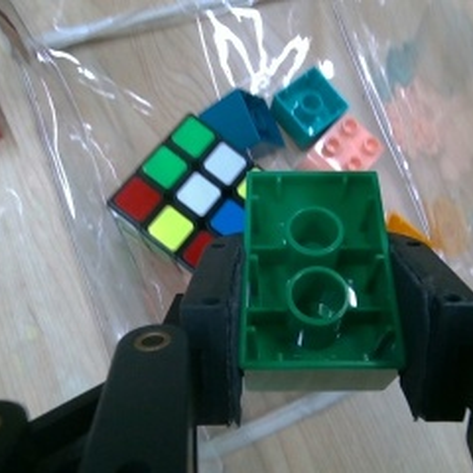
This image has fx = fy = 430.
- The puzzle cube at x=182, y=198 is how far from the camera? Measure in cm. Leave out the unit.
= 18.3
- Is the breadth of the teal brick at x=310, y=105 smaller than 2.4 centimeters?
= No
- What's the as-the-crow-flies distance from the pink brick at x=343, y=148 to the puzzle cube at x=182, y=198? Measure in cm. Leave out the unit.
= 10.4
